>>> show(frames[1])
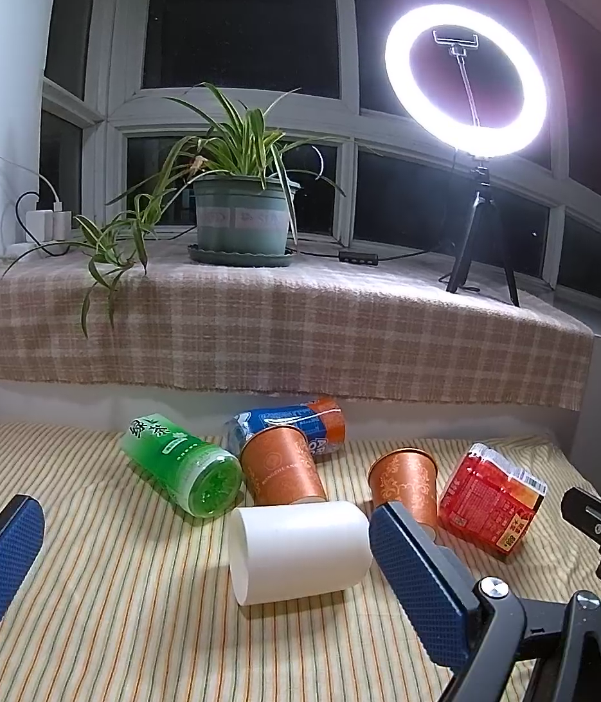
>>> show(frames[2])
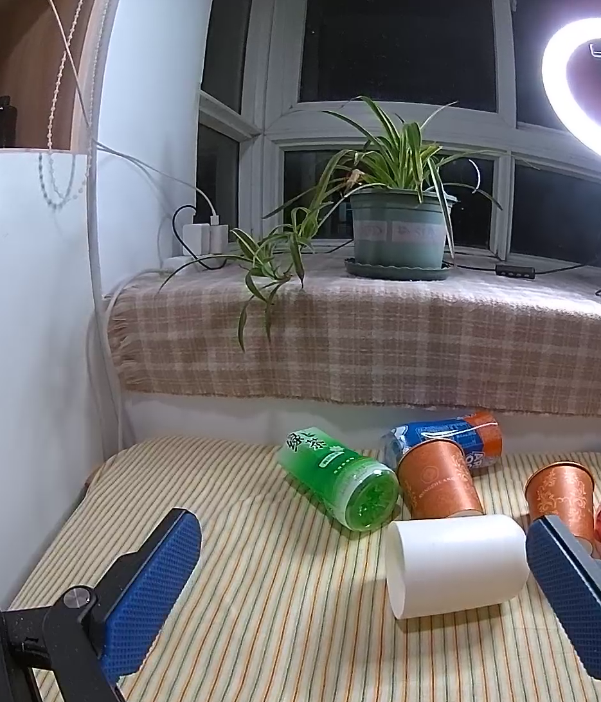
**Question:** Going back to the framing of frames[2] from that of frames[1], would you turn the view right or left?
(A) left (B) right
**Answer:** (A) left

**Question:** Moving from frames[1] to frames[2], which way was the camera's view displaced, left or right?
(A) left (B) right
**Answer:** (A) left

